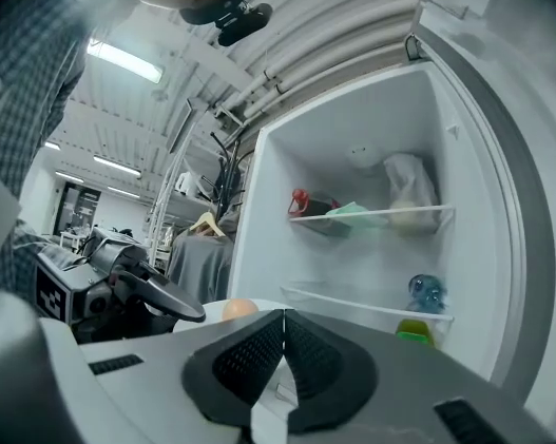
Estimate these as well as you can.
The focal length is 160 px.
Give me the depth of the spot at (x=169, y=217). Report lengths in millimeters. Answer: It's about 1726 millimeters away.
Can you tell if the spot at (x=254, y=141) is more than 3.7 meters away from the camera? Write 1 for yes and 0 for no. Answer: 0
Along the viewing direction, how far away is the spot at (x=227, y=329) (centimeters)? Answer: Looks like 7 centimeters.
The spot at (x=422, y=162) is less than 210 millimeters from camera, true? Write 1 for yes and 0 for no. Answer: 0
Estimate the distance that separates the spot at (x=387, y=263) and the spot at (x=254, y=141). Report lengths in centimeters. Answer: I get 178 centimeters.
